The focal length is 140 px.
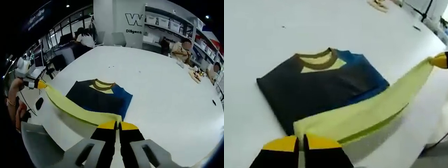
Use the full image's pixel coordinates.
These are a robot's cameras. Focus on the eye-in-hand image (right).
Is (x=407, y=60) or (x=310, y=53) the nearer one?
(x=310, y=53)

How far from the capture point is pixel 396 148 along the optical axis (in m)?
0.318

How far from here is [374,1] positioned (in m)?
1.080

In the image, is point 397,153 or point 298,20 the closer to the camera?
point 397,153

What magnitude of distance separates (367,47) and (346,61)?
16.0 centimetres

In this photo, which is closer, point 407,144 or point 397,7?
point 407,144

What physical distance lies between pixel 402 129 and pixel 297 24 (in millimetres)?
501

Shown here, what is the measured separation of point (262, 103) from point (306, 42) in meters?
0.252

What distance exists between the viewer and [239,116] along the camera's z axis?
0.757 ft

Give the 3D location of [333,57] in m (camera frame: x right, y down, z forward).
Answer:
(-0.006, -0.078, 0.427)

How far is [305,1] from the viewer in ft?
2.182

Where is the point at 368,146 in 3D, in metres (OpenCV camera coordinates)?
(0.080, 0.138, 0.299)

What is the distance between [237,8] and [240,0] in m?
0.108

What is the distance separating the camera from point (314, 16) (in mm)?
576

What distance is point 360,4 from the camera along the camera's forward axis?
946mm

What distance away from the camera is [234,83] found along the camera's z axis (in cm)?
26.6

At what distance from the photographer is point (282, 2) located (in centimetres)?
58.2
